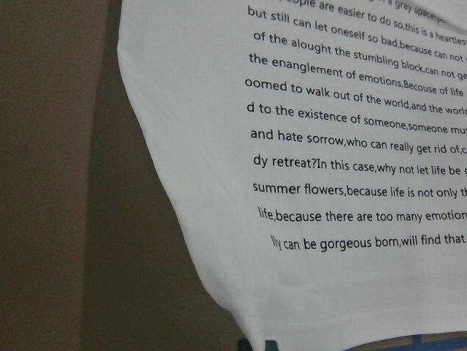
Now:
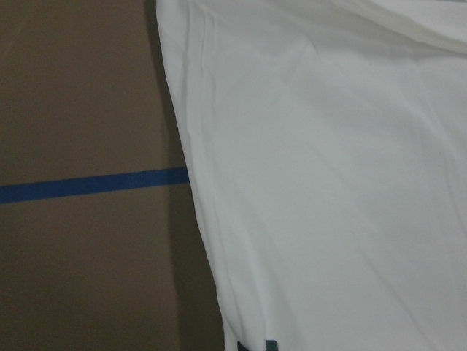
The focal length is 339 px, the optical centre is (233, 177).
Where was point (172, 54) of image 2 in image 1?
out of view
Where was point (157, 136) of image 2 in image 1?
out of view
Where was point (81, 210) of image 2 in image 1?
out of view
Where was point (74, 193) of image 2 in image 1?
out of view
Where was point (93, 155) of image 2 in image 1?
out of view
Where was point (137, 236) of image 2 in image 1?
out of view
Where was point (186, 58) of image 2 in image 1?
out of view
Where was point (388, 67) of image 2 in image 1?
out of view
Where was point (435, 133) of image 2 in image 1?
out of view
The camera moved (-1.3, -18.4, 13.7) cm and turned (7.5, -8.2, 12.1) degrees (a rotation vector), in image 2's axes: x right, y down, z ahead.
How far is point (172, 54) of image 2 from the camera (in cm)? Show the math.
In image 1: out of view, so can't triangulate
Depth by eye ≈ 22.4 cm
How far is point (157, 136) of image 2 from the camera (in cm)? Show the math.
In image 1: out of view, so can't triangulate
Depth by eye ≈ 20.6 cm
